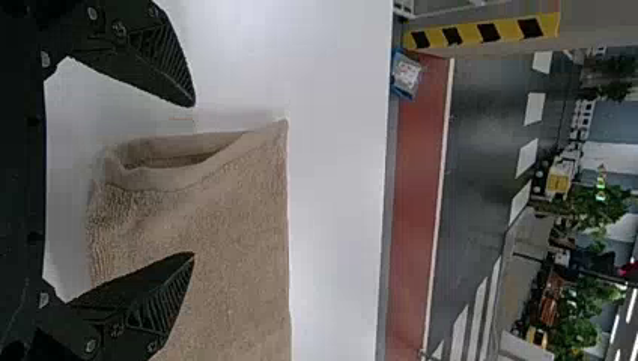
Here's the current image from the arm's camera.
<question>Guess how far point 157,229 is from the lens.</question>
<answer>0.23 meters</answer>
<question>What's the range from the camera to point 530,166?</question>
<answer>7.08 meters</answer>
<question>Estimate depth: point 545,77.</question>
<answer>6.84 meters</answer>
